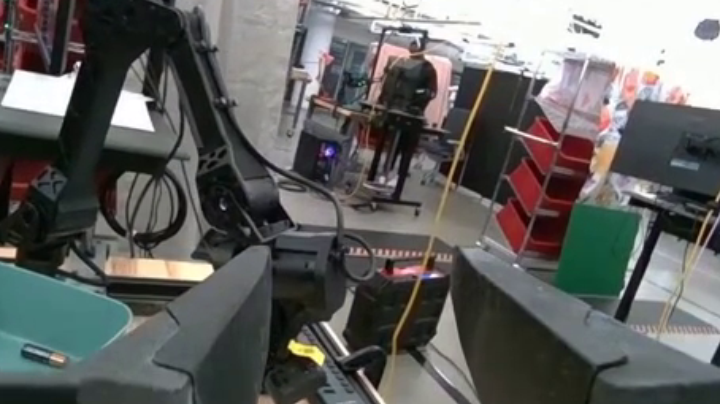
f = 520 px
[INFO] farther one between the surface at (427, 72) and the surface at (265, 8): surface at (427, 72)
[INFO] Distance (the surface at (579, 284), the surface at (657, 300)) (cm): 47
[INFO] 3D distance between the surface at (427, 72) and the surface at (330, 181) (cm): 135
[INFO] the surface at (612, 289) range from camera (cm): 372
[INFO] nearer to lens (the surface at (579, 284) / the surface at (330, 181)): surface at (579, 284)
[INFO] the surface at (674, 125) or the surface at (657, 300) farther away: surface at (657, 300)
